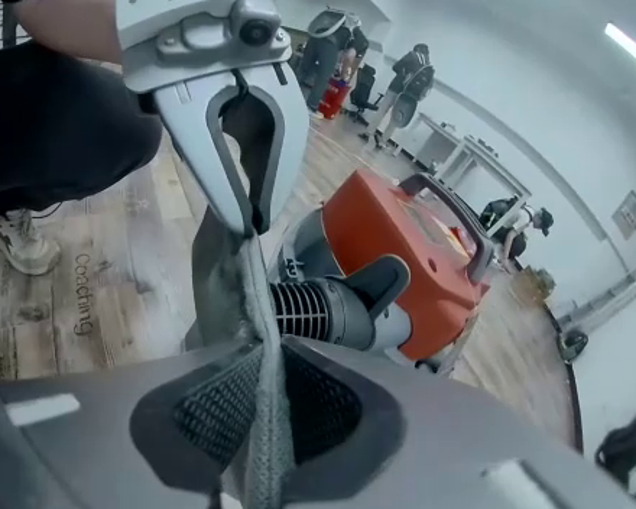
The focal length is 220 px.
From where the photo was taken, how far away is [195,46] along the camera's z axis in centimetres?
7.3

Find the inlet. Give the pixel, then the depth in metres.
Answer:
[321, 304], 0.146 metres

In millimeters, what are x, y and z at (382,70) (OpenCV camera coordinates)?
(1358, -3376, 3279)

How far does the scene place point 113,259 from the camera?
0.39 m

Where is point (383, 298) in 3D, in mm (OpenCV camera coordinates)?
(46, 31, 152)

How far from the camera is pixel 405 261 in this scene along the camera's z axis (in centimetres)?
17.2

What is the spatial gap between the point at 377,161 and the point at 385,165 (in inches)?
3.82

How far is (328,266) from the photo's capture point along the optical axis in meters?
0.21

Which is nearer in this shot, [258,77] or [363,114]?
[258,77]

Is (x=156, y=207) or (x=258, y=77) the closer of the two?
(x=258, y=77)

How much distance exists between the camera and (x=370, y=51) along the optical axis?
3197 millimetres

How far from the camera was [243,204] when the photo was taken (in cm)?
12.3

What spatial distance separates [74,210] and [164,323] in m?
0.43

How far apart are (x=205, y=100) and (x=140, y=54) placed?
48 mm

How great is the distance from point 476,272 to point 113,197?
82.5cm

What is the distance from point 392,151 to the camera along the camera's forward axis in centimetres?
327.2

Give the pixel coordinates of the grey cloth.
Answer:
[224, 275]

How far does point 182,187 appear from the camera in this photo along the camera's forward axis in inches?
25.37
